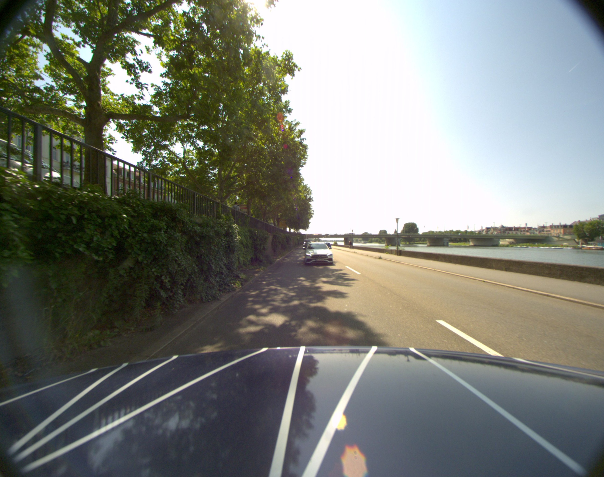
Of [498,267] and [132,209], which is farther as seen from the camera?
[498,267]

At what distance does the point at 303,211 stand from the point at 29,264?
1917 inches

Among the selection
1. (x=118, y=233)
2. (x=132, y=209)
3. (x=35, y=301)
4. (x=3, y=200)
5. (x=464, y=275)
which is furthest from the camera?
(x=464, y=275)

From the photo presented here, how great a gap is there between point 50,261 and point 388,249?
26161 mm

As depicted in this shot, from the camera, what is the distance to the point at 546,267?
8642mm

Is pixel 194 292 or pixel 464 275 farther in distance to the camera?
pixel 464 275

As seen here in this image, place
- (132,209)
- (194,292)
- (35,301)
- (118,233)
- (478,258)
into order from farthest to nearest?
(478,258) → (194,292) → (132,209) → (118,233) → (35,301)

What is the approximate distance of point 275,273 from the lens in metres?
11.1

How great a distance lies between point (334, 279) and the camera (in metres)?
8.97

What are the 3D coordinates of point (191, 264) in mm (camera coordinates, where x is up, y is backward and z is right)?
(-570, -5255, -2776)

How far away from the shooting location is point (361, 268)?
41.3ft

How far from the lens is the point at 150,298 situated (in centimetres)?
412

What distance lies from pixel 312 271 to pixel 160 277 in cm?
825

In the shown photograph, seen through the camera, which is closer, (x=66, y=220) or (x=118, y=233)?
(x=66, y=220)

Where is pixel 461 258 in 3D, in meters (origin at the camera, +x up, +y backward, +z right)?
(-1.09, -13.44, 10.02)

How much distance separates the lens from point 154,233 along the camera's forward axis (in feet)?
12.6

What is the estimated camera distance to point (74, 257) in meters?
2.66

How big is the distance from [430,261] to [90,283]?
18702 mm

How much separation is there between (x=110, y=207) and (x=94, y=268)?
119cm

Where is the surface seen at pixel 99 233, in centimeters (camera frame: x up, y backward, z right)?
(10, -302, -290)

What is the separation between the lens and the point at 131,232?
3.55 metres

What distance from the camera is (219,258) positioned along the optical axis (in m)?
6.62

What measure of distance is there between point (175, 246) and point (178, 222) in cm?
70
